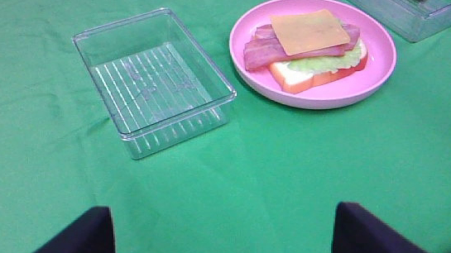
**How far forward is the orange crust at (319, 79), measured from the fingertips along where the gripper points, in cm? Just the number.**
38.9

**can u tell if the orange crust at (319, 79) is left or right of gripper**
right

